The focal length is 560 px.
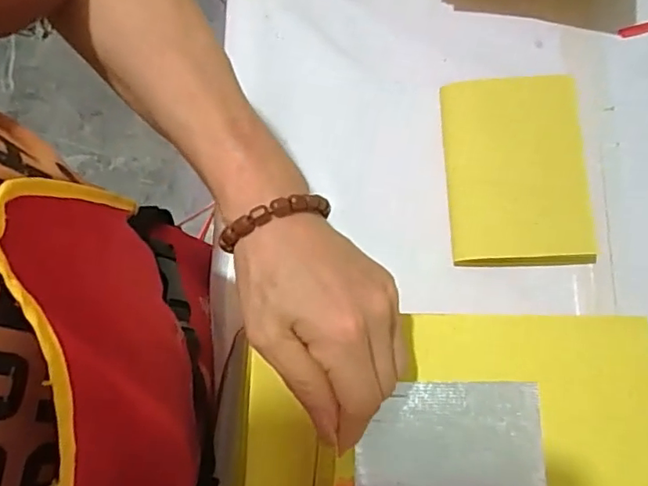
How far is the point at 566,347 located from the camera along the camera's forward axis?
31.3cm

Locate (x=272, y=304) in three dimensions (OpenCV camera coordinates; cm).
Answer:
(-2.2, 2.7, 24.5)

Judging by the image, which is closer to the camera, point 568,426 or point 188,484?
point 188,484

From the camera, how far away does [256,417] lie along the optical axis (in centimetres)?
30.5

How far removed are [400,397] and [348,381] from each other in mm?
79

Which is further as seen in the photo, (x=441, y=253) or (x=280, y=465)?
(x=441, y=253)

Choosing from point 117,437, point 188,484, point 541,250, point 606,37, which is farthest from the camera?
point 606,37

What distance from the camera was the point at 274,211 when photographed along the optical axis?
25.7 centimetres

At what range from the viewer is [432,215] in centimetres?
50.7

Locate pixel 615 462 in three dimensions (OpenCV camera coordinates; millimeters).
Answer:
(158, 119, 298)

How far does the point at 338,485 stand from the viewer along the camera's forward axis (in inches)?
11.47

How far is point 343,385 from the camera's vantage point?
24.1cm

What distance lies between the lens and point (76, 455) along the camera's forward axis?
18.0cm

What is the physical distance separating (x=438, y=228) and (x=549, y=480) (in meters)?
0.255

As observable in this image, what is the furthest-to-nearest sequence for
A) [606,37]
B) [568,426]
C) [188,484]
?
[606,37] > [568,426] > [188,484]

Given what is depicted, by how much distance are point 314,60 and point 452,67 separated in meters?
0.124

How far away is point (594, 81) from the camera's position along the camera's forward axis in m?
0.493

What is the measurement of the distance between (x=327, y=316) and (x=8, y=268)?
0.386ft

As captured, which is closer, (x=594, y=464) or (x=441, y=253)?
(x=594, y=464)

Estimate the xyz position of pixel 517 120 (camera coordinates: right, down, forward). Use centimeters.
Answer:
(16.0, -10.1, 45.8)

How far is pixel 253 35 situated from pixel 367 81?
10.8 centimetres

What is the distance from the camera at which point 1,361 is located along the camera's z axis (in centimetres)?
17.8

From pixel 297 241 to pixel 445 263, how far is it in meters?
0.275
